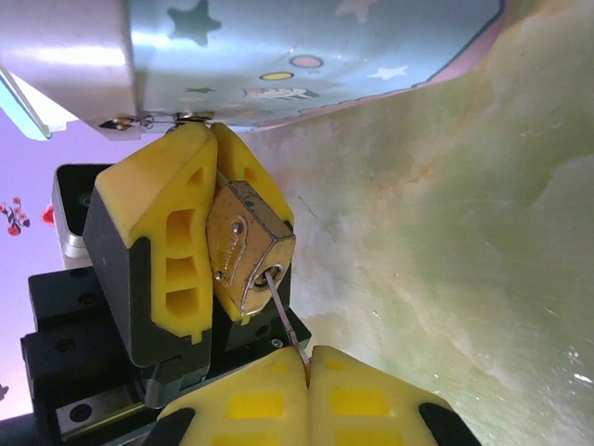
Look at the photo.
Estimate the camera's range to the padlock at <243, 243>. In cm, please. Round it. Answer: Its depth is about 9cm.
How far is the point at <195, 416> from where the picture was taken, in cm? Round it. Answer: Maybe 6cm.
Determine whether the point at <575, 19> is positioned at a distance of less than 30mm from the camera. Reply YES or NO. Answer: NO
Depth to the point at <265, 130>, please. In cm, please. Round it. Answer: About 23cm from the camera.
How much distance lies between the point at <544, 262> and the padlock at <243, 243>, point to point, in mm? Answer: Looks like 69mm.
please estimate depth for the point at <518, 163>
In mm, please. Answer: About 76mm.
